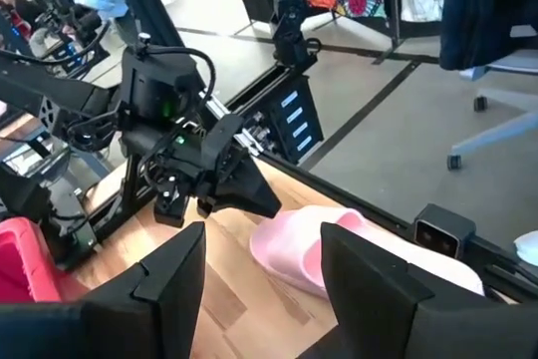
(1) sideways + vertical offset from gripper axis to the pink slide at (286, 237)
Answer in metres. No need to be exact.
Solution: Right 0.04 m, down 0.13 m.
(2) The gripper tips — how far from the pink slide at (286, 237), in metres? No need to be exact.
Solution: Roughly 0.27 m.
